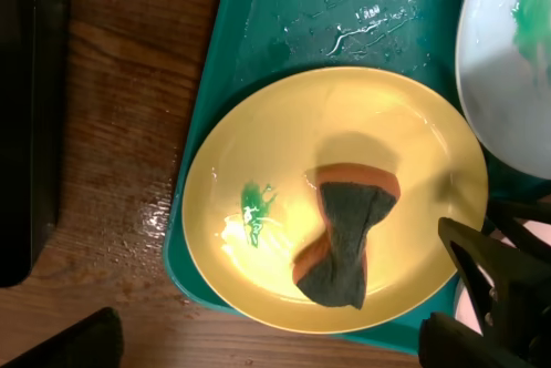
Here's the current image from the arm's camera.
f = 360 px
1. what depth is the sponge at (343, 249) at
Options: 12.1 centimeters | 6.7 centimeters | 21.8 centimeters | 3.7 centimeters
21.8 centimeters
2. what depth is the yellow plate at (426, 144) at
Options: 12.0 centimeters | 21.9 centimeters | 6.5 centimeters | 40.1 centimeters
21.9 centimeters
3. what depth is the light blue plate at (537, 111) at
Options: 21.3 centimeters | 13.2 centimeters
21.3 centimeters
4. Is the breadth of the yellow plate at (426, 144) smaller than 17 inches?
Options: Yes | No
Yes
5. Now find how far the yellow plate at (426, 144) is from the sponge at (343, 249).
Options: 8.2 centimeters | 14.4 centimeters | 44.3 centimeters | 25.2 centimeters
8.2 centimeters
